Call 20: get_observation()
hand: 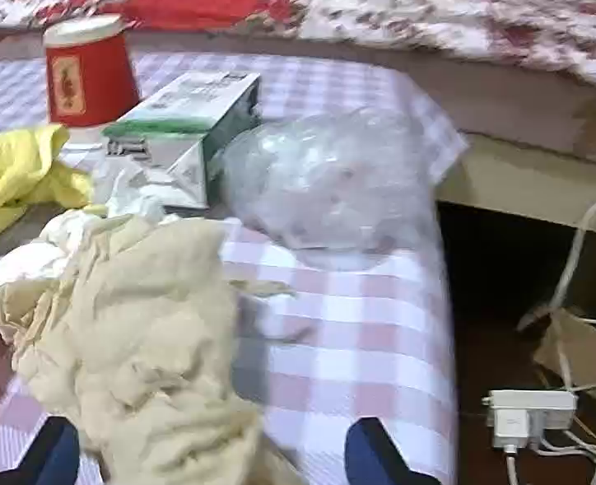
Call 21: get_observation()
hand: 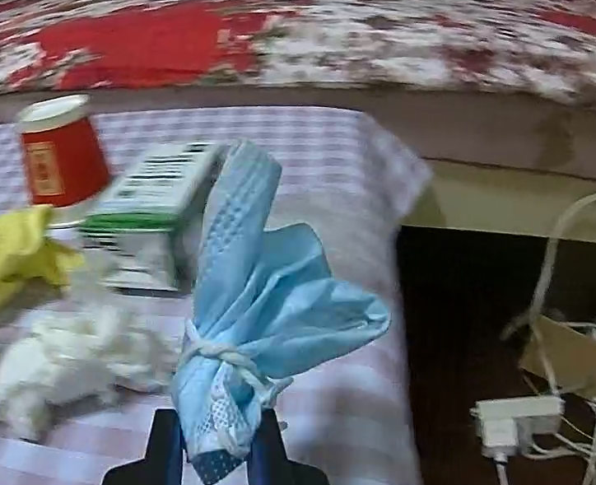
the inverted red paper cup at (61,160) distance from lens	0.315 m
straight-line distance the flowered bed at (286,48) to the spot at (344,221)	0.286 m
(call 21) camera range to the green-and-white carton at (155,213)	0.256 m
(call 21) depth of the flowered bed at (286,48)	0.530 m
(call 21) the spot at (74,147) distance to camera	0.318 m
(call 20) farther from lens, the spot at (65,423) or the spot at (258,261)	the spot at (258,261)
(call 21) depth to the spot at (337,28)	0.530 m
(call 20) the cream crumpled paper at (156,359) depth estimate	0.127 m
